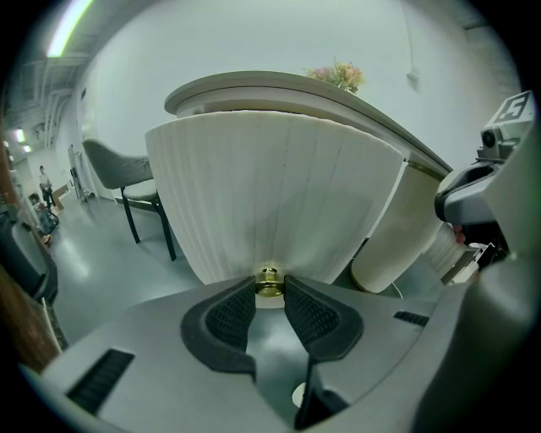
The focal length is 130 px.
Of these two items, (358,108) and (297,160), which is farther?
(358,108)

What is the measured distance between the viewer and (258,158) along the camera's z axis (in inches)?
2.84

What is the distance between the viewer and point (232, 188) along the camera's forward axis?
82 millimetres

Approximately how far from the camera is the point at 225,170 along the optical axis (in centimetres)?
7.7

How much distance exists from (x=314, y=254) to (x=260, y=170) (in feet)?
0.264

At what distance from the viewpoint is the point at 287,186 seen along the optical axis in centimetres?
8.0

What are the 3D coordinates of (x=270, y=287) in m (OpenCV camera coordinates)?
(0.001, 0.060, 0.097)

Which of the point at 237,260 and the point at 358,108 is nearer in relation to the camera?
the point at 237,260

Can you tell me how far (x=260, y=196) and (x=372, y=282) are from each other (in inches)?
35.49

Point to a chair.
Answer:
(127,183)

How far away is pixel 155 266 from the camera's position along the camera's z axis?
0.657 m

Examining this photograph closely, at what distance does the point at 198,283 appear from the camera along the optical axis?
2.053ft

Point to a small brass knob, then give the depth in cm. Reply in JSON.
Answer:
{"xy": [270, 283], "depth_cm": 9.7}

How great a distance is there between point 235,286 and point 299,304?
0.047 m

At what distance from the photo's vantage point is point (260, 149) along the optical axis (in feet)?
0.227

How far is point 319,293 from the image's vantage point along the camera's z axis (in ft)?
0.219

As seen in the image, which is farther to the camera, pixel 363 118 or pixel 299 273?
pixel 363 118

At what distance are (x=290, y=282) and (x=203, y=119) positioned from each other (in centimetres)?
12.9

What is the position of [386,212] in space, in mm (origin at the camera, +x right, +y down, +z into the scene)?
(631, -7, 548)
